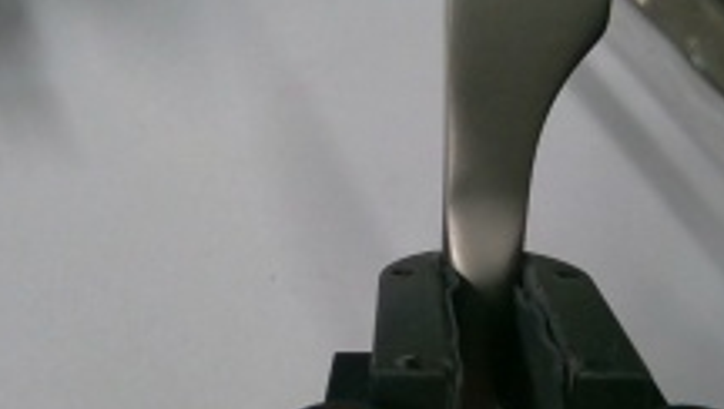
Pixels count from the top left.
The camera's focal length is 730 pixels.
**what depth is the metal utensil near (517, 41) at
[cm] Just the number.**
8.7

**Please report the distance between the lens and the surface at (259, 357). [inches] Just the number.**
7.6

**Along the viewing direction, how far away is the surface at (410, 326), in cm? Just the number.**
8.0

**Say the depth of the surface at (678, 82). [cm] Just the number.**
20.0

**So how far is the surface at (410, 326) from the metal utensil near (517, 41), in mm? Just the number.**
36

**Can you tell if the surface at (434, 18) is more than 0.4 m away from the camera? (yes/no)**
No.

